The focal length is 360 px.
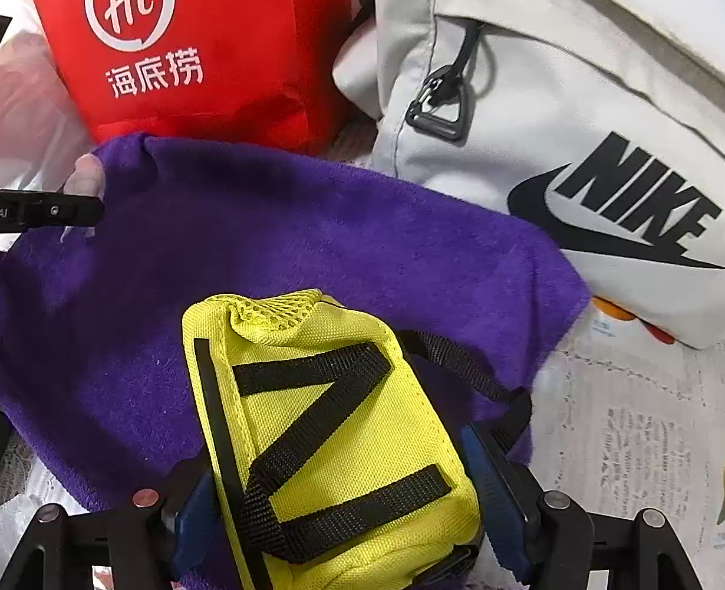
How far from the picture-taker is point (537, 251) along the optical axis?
16.2 centimetres

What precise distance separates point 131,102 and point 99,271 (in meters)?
0.14

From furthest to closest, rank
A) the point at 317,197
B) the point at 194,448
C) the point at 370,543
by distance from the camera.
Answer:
the point at 317,197
the point at 194,448
the point at 370,543

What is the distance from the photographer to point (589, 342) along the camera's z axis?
0.18 meters

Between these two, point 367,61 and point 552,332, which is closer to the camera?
point 552,332

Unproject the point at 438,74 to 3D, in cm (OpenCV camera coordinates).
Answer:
(3.8, -10.9, 15.3)

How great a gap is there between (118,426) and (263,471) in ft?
0.36

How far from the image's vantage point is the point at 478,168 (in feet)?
0.55

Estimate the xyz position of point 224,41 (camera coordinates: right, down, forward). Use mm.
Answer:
(-81, -157, 169)

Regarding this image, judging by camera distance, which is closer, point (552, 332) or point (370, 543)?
point (370, 543)

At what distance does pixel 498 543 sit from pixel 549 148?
15.6cm

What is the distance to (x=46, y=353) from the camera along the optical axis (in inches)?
6.12

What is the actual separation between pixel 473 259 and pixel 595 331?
0.09 meters

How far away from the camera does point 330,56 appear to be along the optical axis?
21.1 cm

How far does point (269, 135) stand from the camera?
22.7 centimetres

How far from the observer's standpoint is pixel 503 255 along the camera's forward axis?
6.64 inches

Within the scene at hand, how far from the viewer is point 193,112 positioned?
216 mm

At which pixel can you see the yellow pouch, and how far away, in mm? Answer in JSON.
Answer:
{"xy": [326, 449], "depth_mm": 102}
